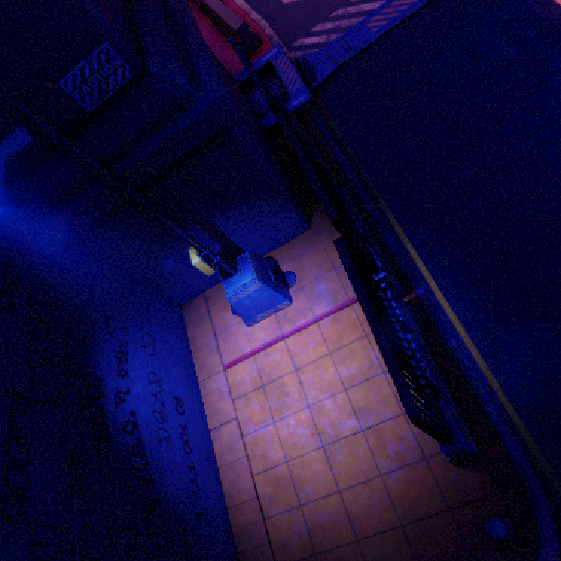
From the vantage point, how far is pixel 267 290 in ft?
29.2

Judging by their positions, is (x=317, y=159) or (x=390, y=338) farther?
(x=317, y=159)

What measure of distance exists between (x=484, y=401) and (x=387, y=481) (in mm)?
1828

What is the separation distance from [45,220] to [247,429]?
507cm

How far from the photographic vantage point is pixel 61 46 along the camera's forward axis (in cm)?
586

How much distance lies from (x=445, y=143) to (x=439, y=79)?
63.7 inches

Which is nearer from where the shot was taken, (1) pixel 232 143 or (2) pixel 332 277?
(1) pixel 232 143

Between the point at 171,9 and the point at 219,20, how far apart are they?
6255mm

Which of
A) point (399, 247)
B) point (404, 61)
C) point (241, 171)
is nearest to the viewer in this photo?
point (241, 171)

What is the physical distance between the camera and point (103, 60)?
6186mm

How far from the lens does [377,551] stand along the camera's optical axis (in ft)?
23.2

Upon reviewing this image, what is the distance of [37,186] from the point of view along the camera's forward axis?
719 centimetres

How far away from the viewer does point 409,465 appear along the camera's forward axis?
7.35m

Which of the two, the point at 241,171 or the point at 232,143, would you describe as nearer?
the point at 232,143

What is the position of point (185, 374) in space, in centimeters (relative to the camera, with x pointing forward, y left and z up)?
(928, 193, -185)

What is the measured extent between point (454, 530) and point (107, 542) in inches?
180

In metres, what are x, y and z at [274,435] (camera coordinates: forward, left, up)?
(8.44, 0.16, -2.71)

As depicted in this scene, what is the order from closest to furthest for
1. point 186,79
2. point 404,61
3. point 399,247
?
point 186,79
point 399,247
point 404,61

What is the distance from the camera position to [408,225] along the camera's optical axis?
9127mm

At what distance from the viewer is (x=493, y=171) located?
28.9ft

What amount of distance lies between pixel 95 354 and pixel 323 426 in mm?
3919

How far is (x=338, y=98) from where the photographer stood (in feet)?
36.7

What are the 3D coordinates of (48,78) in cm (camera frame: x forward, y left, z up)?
(610, 318, 276)
